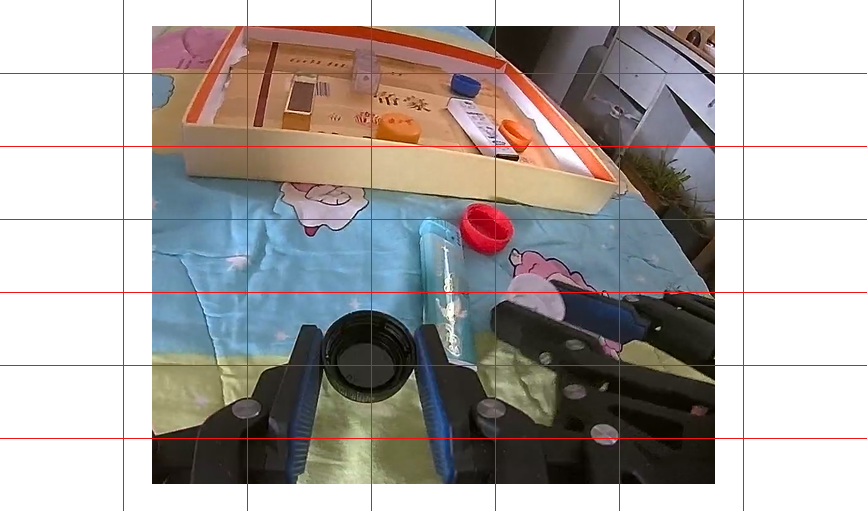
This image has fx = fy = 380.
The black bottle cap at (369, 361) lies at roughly 12 cm from the camera.
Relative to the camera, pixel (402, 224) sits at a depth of 20 cm.
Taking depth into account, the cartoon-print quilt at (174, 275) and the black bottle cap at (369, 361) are 9 cm apart.
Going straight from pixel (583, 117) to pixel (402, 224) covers 162 cm.
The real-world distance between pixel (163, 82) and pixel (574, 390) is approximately 33 cm.
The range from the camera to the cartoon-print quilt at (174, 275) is 13 cm.
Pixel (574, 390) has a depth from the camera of 10 cm.
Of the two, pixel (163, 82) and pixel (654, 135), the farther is pixel (654, 135).
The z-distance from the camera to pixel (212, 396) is 11 cm.
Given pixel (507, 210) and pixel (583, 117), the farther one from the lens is pixel (583, 117).
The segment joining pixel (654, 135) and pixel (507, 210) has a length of 140 cm.
